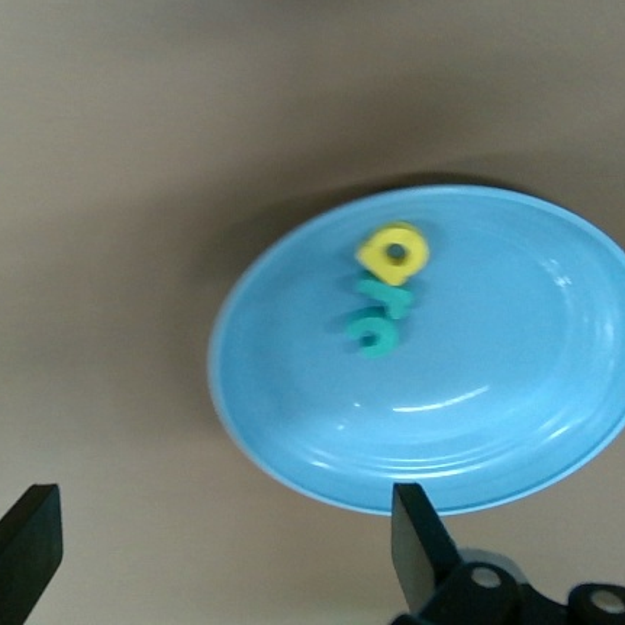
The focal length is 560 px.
Query: What distance is the teal letters at column 383, row 300 from the robot's fingertips? (in centimetres) No need to be exact. Format: JSON
Result: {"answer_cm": 12}
Query: In the wrist view, how should the gripper be shifted to sit in line with the blue plate at column 521, row 350? (in centimetres) No need to be exact. Format: JSON Use signs: + is left and down.
Result: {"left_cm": -13, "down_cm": -2}
Query: Along the line the hand is pointing, how far ahead of the fingertips does the blue plate at column 521, row 350 lie? (in centimetres) No need to be exact. Format: JSON
Result: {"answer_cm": 10}
